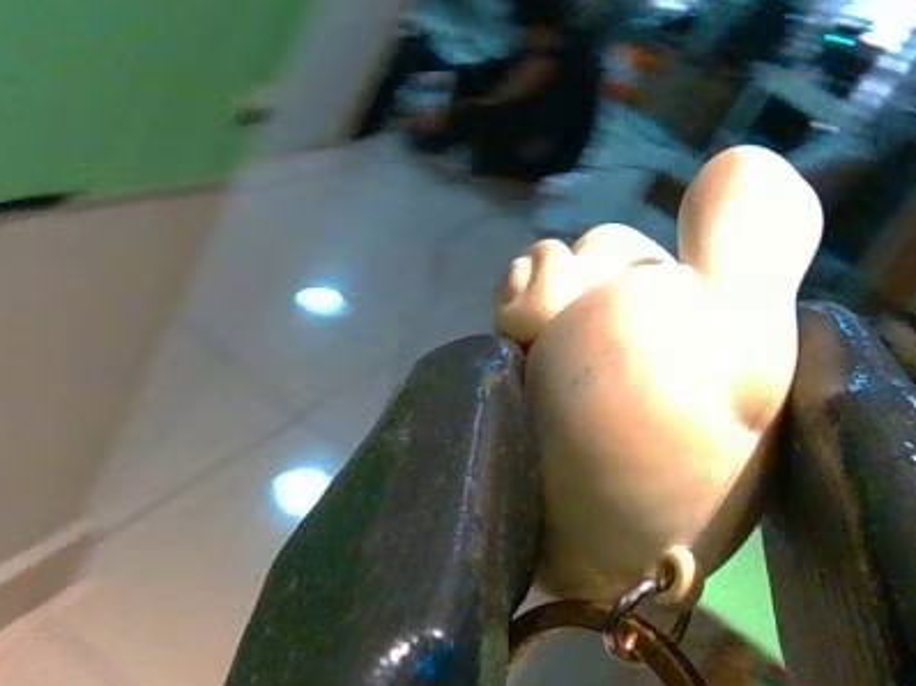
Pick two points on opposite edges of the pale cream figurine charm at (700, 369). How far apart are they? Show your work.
Physical span ≈ 2.5 cm
Edges: (527, 400), (797, 352)
Span in the image = √((797 - 527)² + (400 - 352)²) = 274 px
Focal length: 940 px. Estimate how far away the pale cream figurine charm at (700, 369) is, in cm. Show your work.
Distance = focal length × physical span / span in the image = 940 × 2.5 / 274 = 8.6 cm
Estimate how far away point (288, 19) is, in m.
0.764
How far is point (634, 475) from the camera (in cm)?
8.0
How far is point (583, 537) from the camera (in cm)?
8.3
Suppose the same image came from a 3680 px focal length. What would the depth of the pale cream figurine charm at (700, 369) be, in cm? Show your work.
Distance = focal length × physical span / span in the image = 3680 × 2.5 / 274 = 33.6 cm
